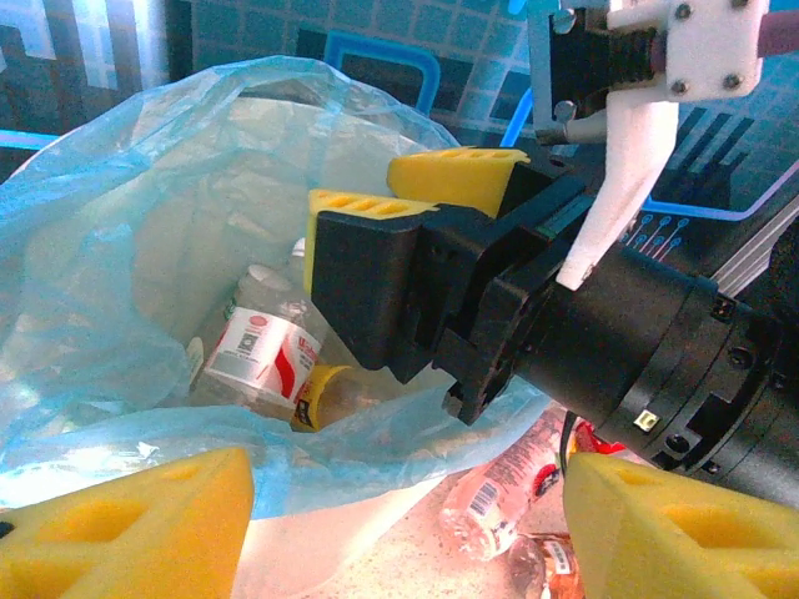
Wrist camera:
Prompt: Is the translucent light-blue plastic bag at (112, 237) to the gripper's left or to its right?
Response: Left

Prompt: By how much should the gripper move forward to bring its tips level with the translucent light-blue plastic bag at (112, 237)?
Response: 16.1 cm

